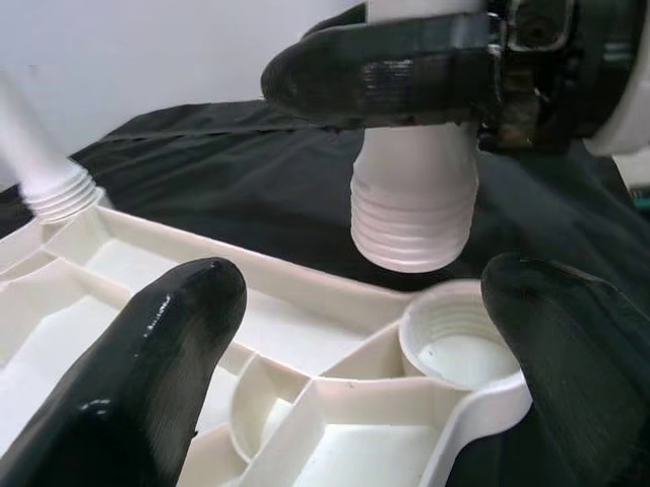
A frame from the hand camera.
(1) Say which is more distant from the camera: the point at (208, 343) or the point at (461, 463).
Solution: the point at (461, 463)
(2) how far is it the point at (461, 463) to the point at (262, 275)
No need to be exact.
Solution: approximately 5 inches
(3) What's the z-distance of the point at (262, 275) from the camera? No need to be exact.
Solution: approximately 9 inches
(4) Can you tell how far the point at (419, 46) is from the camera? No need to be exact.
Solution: approximately 4 inches
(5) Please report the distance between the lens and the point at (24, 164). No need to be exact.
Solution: approximately 11 inches
